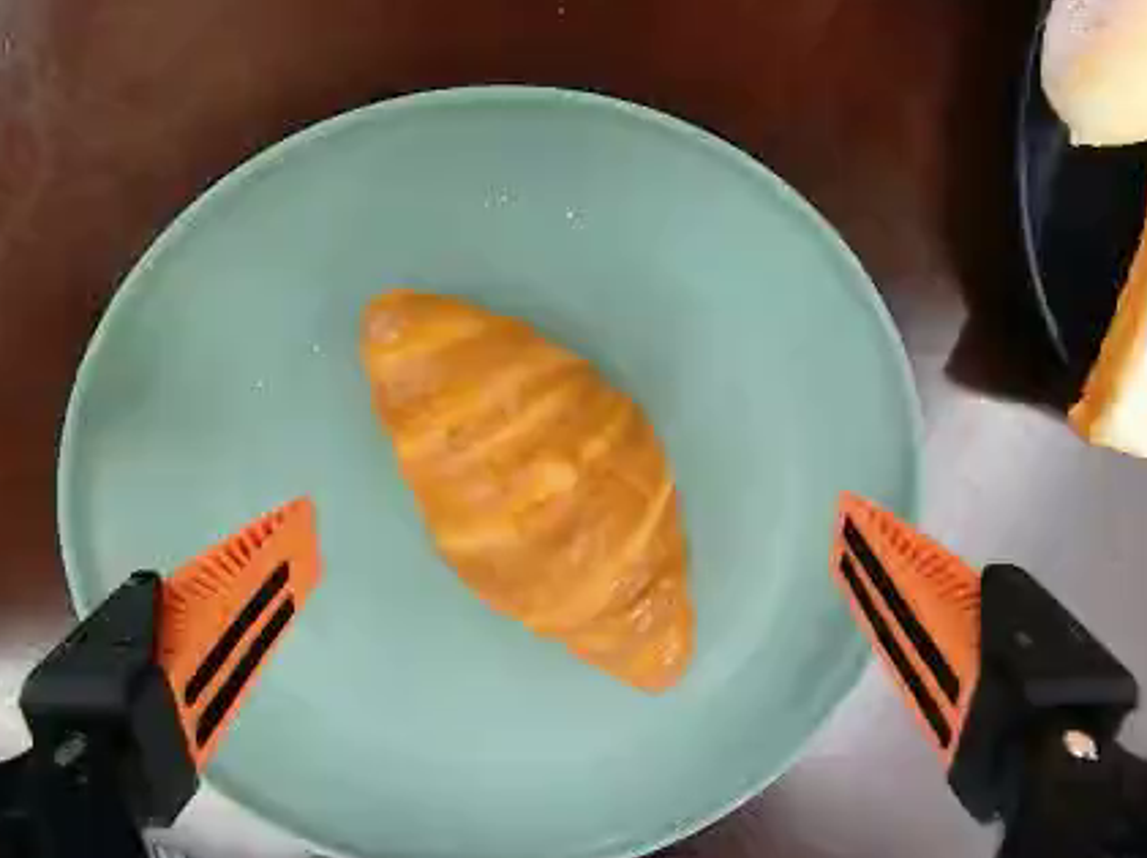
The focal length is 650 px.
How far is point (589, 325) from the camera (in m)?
0.195
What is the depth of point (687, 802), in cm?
23.0
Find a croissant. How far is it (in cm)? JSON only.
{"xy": [535, 467], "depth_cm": 16.2}
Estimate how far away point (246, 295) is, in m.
0.181
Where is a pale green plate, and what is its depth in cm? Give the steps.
Position in the image: (415, 734)
Endpoints: (287, 637), (830, 230)
Size in pixels = √((830 − 287)² + (637 − 230)²) = 679 px
Physical size ≈ 21.0 cm
Distance = focal length × physical size / size in pixels = 650 × 21.0 / 679 = 20.1 cm
